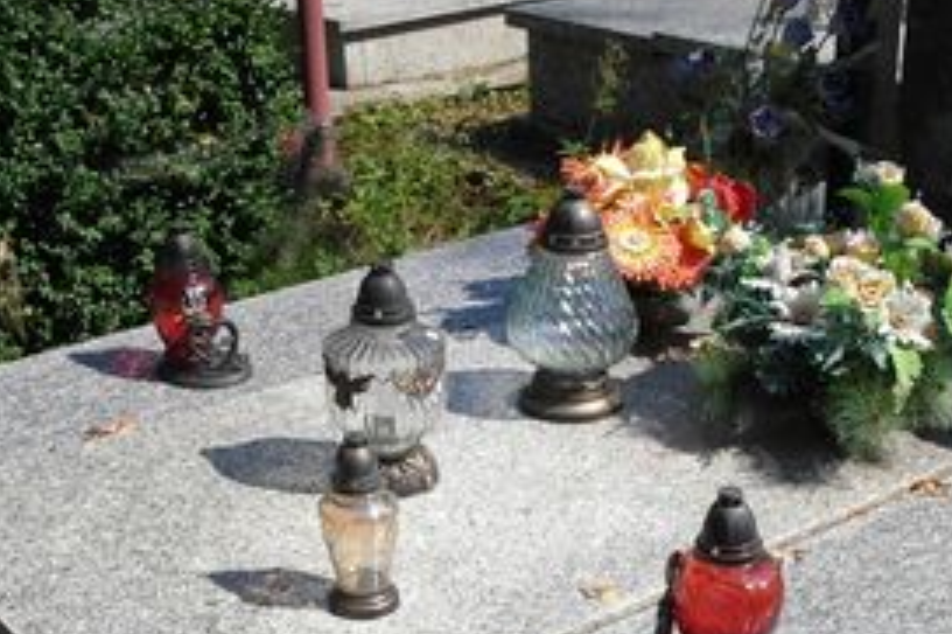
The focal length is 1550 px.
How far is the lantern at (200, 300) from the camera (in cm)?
257.4
